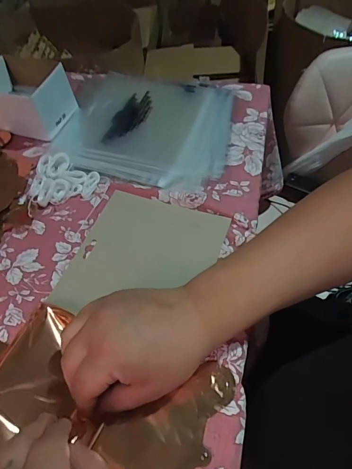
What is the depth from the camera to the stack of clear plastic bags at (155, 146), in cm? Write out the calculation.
Edge pixels: (53, 139), (224, 165)
Physical size across the view ≈ 27.3 cm
Size in pixels = √((224 − 53)² + (165 − 139)²) = 173 px
Focal length ≈ 360 px
Distance from the camera = focal length × physical size / size in pixels = 360 × 27.3 / 173 = 56.8 cm
